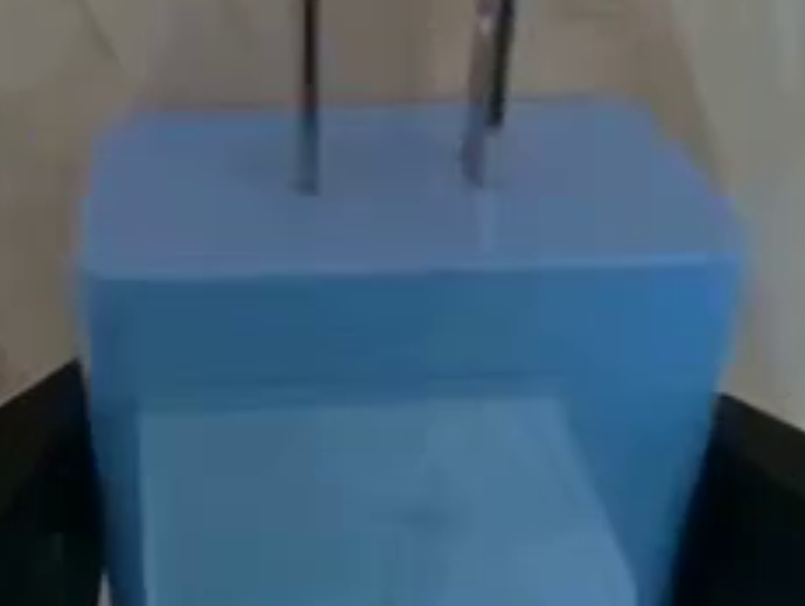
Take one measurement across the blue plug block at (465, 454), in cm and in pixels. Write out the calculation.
Physical size ~ 4.4 cm
Edge pixels: (101, 467), (706, 446)
Size in pixels = sqrt((706 - 101)**2 + (467 - 446)**2) = 605 px
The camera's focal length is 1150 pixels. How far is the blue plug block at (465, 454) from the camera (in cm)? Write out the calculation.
Depth = focal length * physical size / size in pixels = 1150 * 4.4 / 605 = 8.4 cm
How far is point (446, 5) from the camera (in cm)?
9.2
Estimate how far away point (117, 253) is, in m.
0.08
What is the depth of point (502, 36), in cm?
9.1
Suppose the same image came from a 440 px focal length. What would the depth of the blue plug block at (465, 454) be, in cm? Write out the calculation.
Depth = focal length * physical size / size in pixels = 440 * 4.4 / 605 = 3.2 cm
